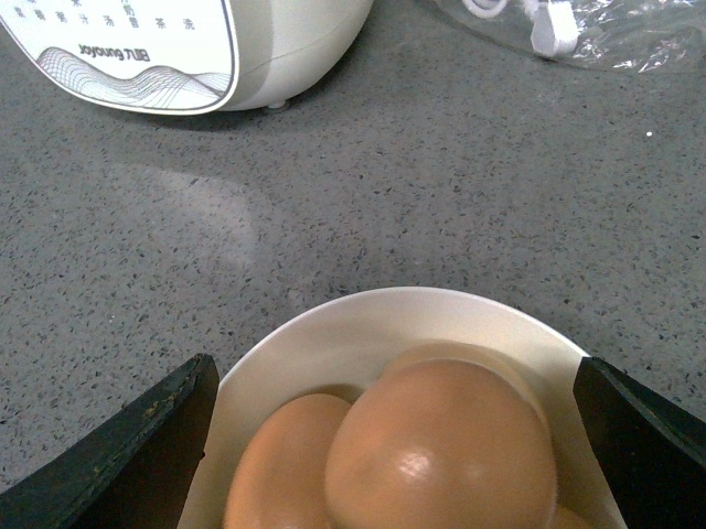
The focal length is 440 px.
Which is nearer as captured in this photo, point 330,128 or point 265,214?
point 265,214

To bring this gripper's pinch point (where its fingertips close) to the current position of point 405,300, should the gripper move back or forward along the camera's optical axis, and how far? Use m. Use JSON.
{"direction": "forward", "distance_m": 0.031}

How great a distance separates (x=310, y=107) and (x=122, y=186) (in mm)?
125

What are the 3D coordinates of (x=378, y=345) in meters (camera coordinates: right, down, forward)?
(0.008, 0.023, 0.135)

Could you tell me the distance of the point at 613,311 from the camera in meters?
0.177

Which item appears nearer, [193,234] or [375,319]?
[375,319]

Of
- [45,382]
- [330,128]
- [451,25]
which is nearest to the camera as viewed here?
[45,382]

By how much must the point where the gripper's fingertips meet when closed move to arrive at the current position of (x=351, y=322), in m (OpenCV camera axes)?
(-0.009, -0.007, 0.031)

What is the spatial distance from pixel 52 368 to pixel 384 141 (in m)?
0.200

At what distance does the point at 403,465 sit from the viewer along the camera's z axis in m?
0.090

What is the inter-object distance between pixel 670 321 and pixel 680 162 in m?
0.106

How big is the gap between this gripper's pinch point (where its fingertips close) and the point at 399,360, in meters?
0.027

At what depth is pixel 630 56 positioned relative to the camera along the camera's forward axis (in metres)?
0.280

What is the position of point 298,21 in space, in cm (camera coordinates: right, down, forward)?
(-2.9, -12.9, 22.6)

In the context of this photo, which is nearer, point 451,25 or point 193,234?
point 193,234

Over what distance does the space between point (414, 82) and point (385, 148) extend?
0.247ft

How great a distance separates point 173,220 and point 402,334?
15.2 cm

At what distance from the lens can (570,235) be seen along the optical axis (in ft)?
0.665

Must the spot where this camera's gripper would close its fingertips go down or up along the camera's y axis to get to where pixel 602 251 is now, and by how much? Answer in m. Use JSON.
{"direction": "up", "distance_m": 0.031}

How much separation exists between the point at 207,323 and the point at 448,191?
13.4 cm

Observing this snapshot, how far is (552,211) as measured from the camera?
0.699 ft

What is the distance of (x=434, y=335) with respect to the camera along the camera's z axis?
132 millimetres

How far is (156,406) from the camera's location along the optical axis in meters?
0.079

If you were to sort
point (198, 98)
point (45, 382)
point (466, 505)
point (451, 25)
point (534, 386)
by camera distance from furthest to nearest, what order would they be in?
point (451, 25) → point (198, 98) → point (45, 382) → point (534, 386) → point (466, 505)

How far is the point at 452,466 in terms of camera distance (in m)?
0.088

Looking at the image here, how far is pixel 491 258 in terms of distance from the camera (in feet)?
0.649

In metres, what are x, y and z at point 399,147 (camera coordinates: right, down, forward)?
(0.026, -0.071, 0.253)
